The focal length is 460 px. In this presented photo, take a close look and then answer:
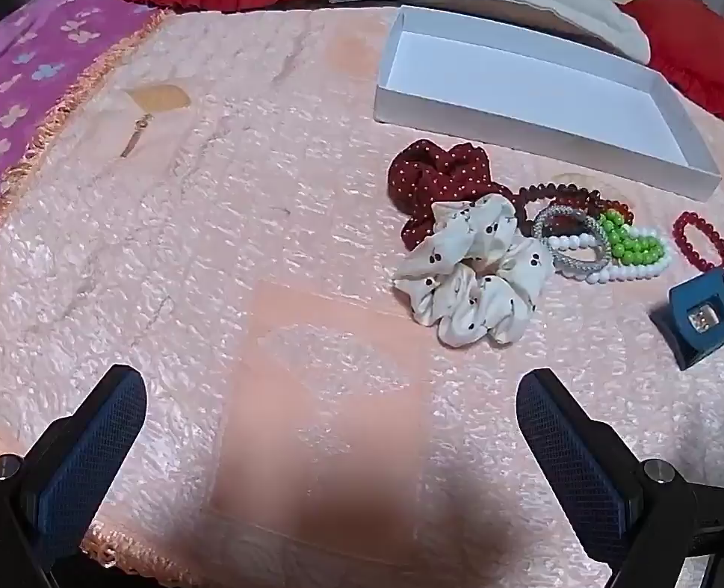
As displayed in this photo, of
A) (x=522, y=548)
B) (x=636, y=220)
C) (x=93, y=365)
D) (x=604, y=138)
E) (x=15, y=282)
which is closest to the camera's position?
(x=522, y=548)

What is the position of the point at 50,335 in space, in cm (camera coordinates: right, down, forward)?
(-17.9, 2.8, 22.3)

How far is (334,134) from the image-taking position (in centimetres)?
34.5

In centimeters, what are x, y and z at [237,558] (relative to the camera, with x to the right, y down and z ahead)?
(-5.2, 11.9, 17.5)

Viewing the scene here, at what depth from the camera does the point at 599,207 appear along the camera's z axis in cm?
30.9

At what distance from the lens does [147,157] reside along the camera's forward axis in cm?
31.6

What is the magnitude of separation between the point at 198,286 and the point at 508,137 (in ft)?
0.86

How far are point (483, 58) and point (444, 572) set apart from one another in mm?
476

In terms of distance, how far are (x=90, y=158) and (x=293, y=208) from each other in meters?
0.18

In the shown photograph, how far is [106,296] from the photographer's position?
0.24 m

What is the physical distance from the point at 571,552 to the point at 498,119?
0.30m

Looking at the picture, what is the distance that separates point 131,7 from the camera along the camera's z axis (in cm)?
51.0

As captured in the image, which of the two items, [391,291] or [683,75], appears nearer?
[391,291]

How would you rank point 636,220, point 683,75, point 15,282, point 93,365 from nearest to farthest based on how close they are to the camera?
point 93,365, point 15,282, point 636,220, point 683,75

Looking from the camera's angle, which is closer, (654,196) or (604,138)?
(654,196)

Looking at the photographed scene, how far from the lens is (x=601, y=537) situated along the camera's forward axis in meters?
0.07

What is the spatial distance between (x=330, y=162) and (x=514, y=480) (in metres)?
0.24

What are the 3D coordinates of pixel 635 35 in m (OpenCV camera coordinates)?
(0.367, -0.324, 0.454)

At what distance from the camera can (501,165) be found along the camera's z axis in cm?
34.0

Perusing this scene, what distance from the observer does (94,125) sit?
0.34 meters

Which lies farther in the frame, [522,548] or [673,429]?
[673,429]

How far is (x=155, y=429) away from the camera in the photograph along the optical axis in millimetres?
203

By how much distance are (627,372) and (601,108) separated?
0.31 metres
